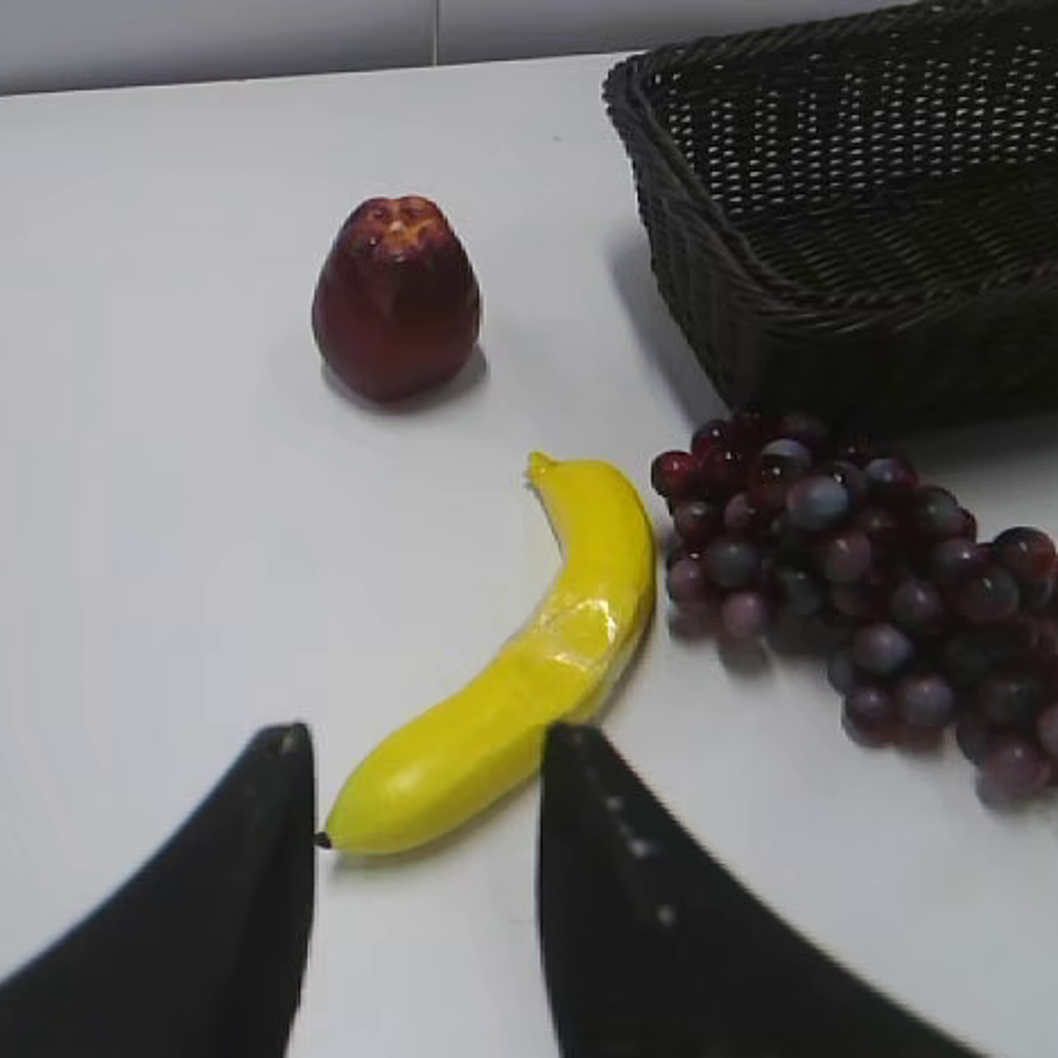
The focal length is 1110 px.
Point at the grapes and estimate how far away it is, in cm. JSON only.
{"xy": [887, 588], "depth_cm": 36.3}
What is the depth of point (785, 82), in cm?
50.3
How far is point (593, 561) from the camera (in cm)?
40.0
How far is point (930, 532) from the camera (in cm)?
35.6
